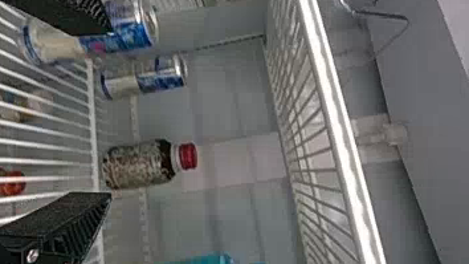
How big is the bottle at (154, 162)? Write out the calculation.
Actual size: about 13.1 cm
Edges: (102, 171), (196, 155)
Size in the image = sqrt((196 - 102)^2 + (171 - 155)^2) = 95 px
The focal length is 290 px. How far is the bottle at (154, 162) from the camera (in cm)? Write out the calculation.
Distance from the camera = focal length * actual size / size in the image = 290 * 13.1 / 95 = 40.0 cm
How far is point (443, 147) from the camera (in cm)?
38.8
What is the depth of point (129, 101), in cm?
57.0
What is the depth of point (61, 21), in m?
0.150
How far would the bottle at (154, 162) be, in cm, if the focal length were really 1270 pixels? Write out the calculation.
Distance from the camera = focal length * actual size / size in the image = 1270 * 13.1 / 95 = 175.1 cm
